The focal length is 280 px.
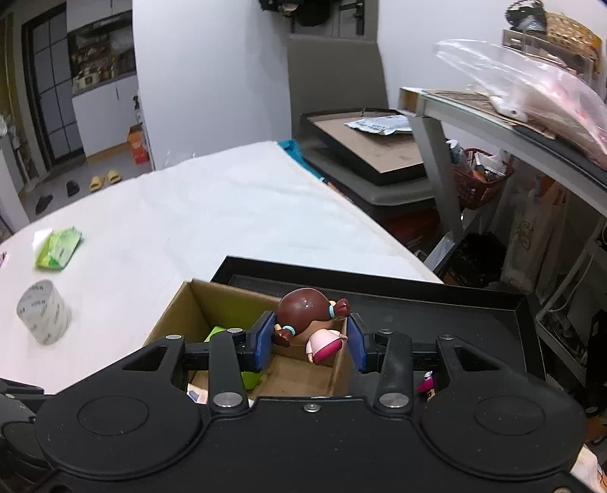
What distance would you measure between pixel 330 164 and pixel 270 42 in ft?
3.894

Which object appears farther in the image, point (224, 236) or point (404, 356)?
point (224, 236)

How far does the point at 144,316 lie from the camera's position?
1.045 ft

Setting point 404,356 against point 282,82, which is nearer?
point 404,356

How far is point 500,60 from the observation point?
0.766 ft

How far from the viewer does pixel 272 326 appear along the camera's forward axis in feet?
0.387

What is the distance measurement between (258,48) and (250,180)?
1246 millimetres

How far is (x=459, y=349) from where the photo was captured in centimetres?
7.8

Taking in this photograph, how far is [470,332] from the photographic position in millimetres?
297

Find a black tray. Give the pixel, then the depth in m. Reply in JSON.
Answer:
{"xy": [455, 311], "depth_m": 0.321}

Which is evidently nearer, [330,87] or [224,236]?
[224,236]

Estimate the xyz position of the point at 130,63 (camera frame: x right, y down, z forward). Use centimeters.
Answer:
(-177.8, -182.8, 188.2)

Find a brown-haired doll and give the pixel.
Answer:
[309, 322]

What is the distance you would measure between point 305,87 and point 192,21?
3.168 ft

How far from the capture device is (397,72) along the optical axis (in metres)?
0.850

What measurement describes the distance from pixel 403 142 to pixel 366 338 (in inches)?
31.66

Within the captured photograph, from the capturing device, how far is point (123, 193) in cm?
58.4

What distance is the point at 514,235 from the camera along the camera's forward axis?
1.716ft

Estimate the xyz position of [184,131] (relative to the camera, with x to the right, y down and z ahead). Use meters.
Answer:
(-0.732, -0.681, 1.404)
